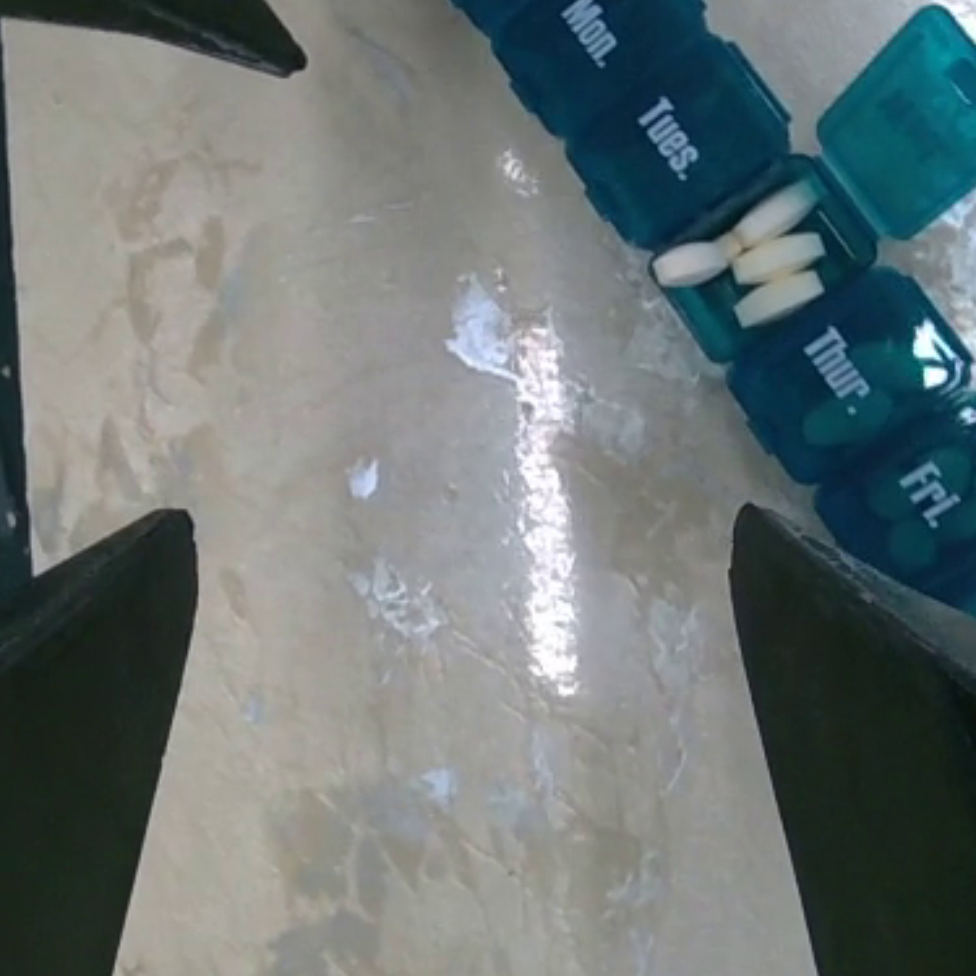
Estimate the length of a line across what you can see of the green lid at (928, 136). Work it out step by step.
Actual size ~ 2.8 cm
Edges: (870, 63), (972, 190)
Apparent size = sqrt((972 - 870)**2 + (190 - 63)**2) = 163 px
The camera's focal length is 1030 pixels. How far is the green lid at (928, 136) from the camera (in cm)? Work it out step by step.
Distance = focal length * actual size / apparent size = 1030 * 2.8 / 163 = 17.7 cm
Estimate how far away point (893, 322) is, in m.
0.192
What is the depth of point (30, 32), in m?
0.287
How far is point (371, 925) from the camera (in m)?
0.258
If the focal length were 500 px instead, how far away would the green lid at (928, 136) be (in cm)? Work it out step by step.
Distance = focal length * actual size / apparent size = 500 * 2.8 / 163 = 8.6 cm
